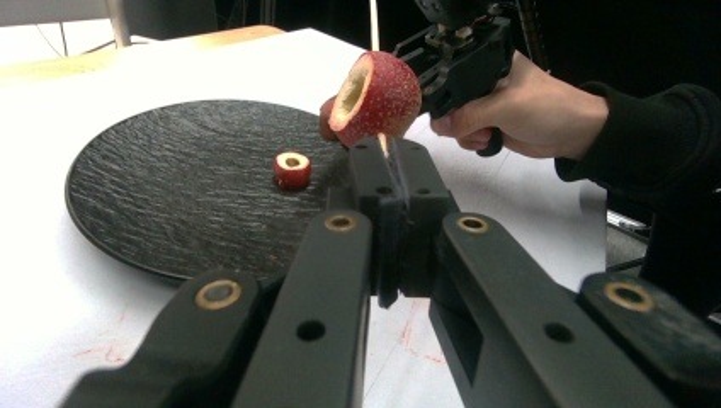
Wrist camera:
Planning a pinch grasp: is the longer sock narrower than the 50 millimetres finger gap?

No longer sock visible

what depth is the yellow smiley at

Not in view

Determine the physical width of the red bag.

No red bag in view

